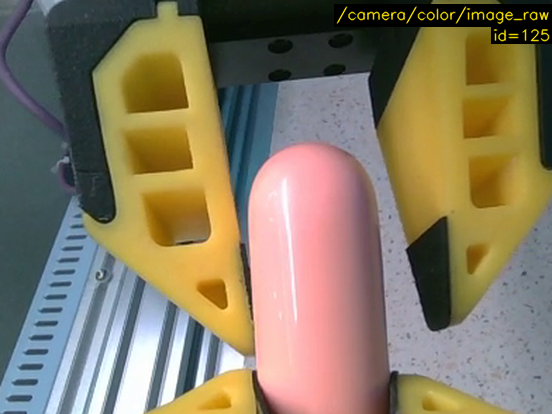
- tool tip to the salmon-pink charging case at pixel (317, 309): 0.024 m
